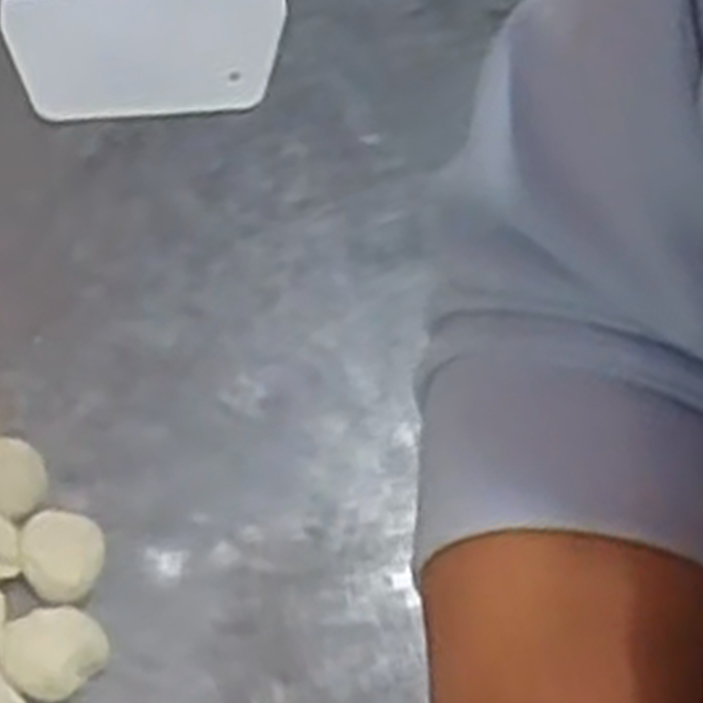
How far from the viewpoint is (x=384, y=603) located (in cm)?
58.1

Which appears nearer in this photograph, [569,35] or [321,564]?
[569,35]

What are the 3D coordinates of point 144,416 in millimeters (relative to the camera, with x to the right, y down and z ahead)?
(-88, 28, 640)

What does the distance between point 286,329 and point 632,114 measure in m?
0.36

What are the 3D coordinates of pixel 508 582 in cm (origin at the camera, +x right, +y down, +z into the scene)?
(3.3, 4.9, 33.3)

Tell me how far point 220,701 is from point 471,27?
0.41 meters

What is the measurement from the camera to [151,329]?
2.180 feet

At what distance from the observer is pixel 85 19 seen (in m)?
0.81

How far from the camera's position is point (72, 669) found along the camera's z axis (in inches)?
21.89

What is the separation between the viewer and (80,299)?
0.67m

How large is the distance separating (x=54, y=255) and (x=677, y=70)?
0.42 meters

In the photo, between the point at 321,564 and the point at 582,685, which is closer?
the point at 582,685

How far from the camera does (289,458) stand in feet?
2.07

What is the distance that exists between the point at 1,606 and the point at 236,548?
0.09 meters

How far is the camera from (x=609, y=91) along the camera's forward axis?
331 mm

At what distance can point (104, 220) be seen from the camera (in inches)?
27.32

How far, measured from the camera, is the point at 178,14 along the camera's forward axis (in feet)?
2.69

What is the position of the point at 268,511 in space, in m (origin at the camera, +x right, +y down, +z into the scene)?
(-0.034, 0.064, 0.613)

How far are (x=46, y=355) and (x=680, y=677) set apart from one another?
390 mm

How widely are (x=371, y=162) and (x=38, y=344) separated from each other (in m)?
0.19
